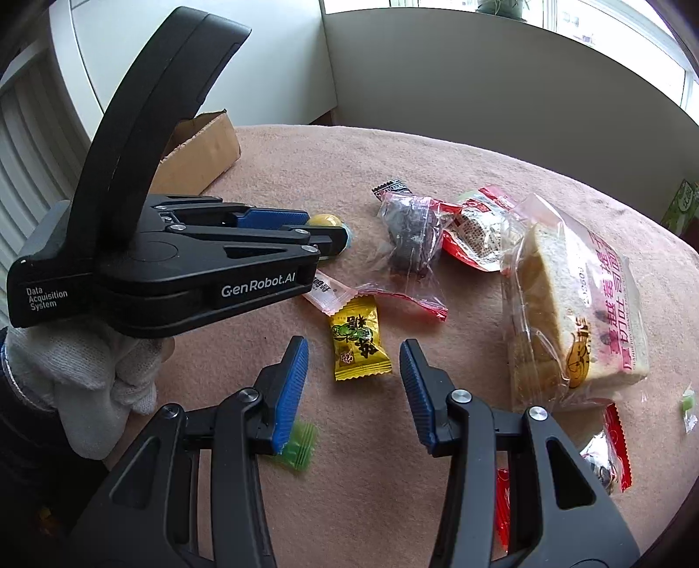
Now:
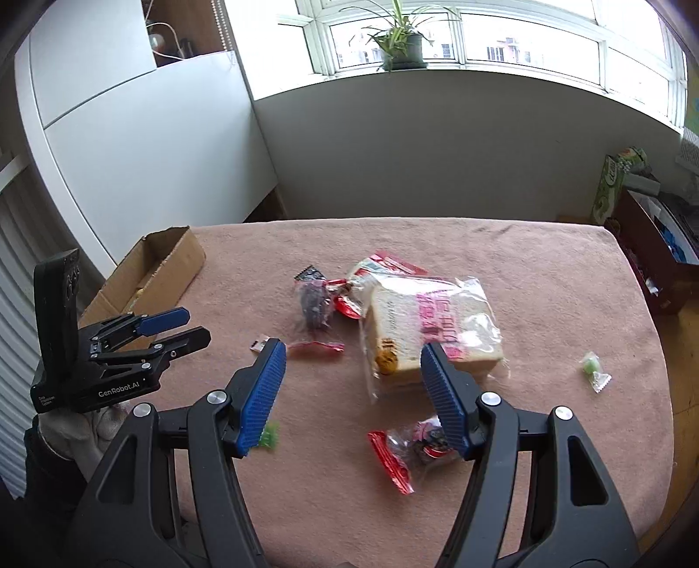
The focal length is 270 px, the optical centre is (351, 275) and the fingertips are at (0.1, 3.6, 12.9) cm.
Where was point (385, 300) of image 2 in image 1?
[554, 252]
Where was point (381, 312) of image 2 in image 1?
[553, 270]
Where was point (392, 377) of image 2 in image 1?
[574, 389]
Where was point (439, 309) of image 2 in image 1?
[616, 286]
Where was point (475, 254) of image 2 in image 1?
[598, 227]
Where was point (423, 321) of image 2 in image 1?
[605, 300]
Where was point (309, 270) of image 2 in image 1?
[394, 184]
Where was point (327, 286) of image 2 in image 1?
[436, 209]
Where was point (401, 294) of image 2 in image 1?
[569, 250]
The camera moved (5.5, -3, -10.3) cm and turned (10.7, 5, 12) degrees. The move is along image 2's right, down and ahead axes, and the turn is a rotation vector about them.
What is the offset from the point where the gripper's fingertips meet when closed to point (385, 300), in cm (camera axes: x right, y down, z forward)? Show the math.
In image 1: (554, 252)
Lens distortion: too large to triangulate
Depth by eye ≈ 20.4 cm
Right of the camera = (x - centre x) * depth / focal length = (385 - 351) * 20.4 / 270 = 2.6 cm
Down from the camera = (y - centre y) * depth / focal length = (300 - 275) * 20.4 / 270 = 1.9 cm
From the fingertips = (right, down, depth) - fingertips = (2.6, 1.9, 20.4) - (0.1, 3.6, 12.9) = (2.5, -1.7, 7.5) cm
Between the fingers? no
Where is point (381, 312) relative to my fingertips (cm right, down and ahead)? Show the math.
In image 1: (553, 270)
Lens distortion: too large to triangulate
Depth by eye ≈ 19.8 cm
Right of the camera = (x - centre x) * depth / focal length = (381 - 351) * 19.8 / 270 = 2.2 cm
Down from the camera = (y - centre y) * depth / focal length = (312 - 275) * 19.8 / 270 = 2.7 cm
From the fingertips = (right, down, depth) - fingertips = (2.2, 2.7, 19.8) - (0.1, 3.6, 12.9) = (2.1, -0.9, 6.9) cm
Between the fingers? no
